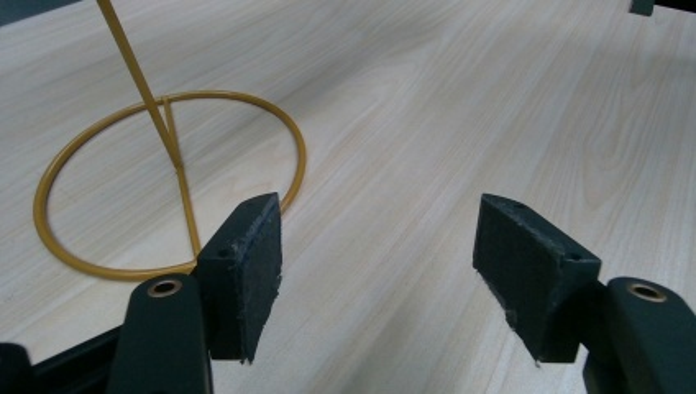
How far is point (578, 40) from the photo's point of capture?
0.346 metres

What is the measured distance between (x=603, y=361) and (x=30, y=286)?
0.760 feet

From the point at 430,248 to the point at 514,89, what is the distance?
17.6 cm

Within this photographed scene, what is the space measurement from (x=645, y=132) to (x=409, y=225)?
0.653 ft

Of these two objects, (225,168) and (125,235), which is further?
(225,168)

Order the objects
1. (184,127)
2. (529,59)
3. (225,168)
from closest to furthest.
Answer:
(225,168), (184,127), (529,59)

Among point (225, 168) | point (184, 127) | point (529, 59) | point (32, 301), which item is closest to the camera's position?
point (32, 301)

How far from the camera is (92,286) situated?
0.573 ft

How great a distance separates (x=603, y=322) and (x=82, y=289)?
0.209 metres

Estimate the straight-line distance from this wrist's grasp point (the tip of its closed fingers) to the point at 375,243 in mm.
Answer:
81

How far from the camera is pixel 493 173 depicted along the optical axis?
0.747 ft

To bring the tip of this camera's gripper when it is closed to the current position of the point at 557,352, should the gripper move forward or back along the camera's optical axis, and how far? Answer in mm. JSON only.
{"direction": "back", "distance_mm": 40}

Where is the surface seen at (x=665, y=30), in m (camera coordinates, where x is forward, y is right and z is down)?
(0.360, 0.322, -0.170)

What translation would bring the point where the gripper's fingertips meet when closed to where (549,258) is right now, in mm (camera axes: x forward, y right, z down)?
(-42, 31, 5)

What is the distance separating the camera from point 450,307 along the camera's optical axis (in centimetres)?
17.0

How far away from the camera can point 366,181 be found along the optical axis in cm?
22.2

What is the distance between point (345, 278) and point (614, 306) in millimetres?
129

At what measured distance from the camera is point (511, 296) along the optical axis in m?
0.084

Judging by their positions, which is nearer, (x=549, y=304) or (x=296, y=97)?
(x=549, y=304)

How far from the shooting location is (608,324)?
64 mm

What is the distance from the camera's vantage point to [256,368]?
152 mm

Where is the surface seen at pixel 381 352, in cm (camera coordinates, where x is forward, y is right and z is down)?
(15.7, 1.5, 6.8)

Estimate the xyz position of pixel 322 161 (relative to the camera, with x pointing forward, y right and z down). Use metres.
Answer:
(0.233, -0.017, -0.023)

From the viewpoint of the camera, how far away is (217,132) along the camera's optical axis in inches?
9.81

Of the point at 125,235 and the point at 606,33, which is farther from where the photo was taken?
the point at 606,33

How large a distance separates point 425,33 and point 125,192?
0.295 m

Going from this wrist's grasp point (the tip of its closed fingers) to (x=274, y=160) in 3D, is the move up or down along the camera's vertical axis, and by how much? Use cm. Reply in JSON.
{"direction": "up", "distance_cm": 3.2}
